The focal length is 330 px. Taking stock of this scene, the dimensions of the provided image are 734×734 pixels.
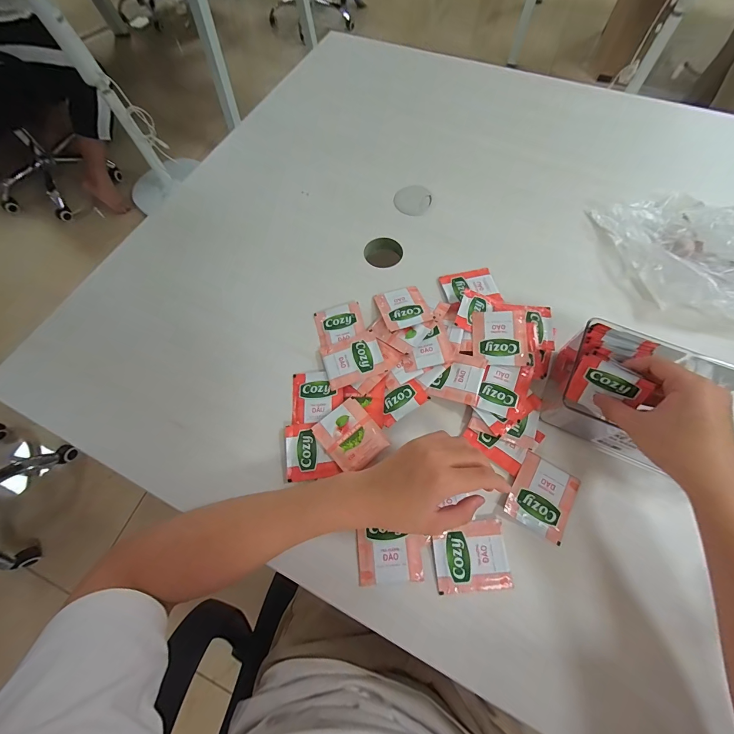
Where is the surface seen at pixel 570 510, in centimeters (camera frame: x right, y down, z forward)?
(22.4, 15.8, 36.1)

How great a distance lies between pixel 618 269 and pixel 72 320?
834mm

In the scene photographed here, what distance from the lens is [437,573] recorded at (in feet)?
1.111

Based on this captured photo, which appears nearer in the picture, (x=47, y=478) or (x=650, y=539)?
(x=650, y=539)

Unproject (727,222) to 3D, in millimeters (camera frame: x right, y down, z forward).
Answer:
(529, -213, 483)

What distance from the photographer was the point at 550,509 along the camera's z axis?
14.07 inches

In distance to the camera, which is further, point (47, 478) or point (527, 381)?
point (47, 478)

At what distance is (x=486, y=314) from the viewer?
0.433 metres

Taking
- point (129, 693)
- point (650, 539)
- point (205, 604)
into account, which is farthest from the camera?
point (205, 604)

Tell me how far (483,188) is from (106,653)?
2.372 feet

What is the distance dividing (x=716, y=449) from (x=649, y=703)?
0.801 ft

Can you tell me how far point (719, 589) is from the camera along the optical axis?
0.266m

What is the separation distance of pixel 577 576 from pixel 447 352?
272 millimetres

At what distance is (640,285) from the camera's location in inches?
18.41

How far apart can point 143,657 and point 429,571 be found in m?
0.253

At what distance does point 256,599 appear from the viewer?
573 millimetres

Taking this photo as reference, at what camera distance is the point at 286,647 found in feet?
1.475

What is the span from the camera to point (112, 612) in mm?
268

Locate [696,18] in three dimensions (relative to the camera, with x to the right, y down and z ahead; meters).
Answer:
(1.694, -1.791, 1.688)

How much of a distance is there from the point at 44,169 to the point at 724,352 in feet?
8.151

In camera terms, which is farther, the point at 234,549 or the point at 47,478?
the point at 47,478

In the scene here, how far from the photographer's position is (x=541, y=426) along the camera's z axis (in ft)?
1.290

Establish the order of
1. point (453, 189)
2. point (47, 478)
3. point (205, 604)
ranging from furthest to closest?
point (47, 478) > point (453, 189) > point (205, 604)
